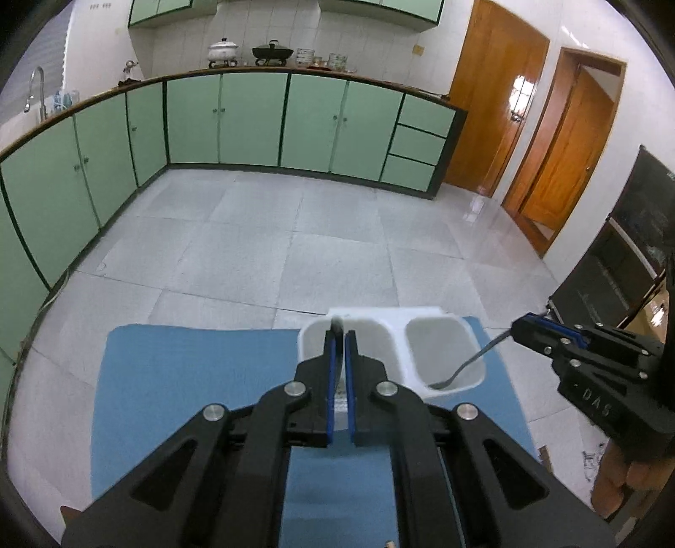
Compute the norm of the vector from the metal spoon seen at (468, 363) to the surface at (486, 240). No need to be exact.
1.8 metres
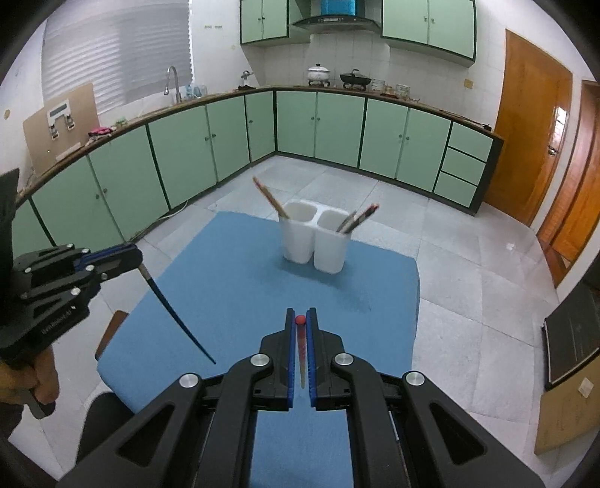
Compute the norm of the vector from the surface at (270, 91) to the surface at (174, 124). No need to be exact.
1.1 metres
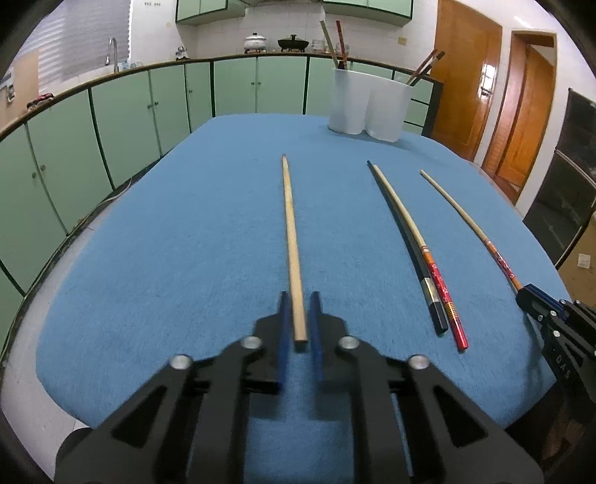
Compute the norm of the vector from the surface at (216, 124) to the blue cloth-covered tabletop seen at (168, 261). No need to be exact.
0.4 metres
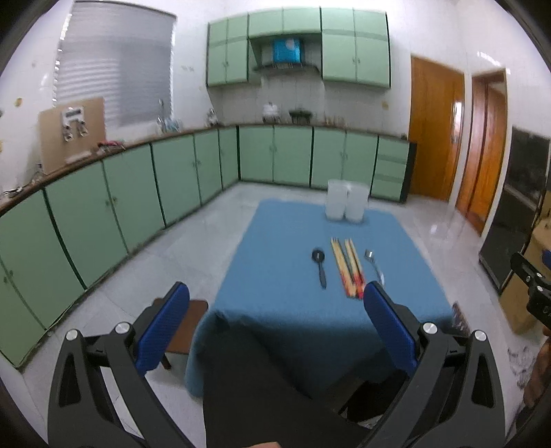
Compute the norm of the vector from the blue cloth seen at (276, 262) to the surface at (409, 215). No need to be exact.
2.1 metres
